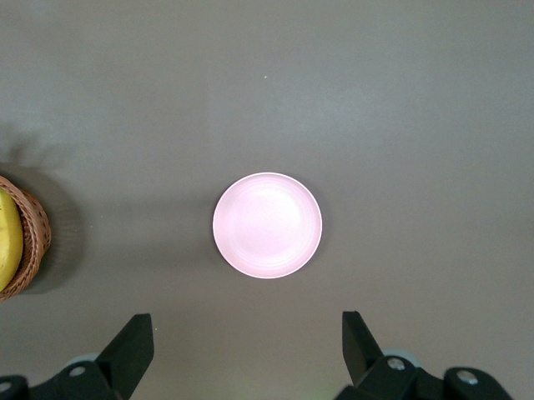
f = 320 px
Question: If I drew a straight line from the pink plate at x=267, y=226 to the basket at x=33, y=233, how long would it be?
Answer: about 398mm

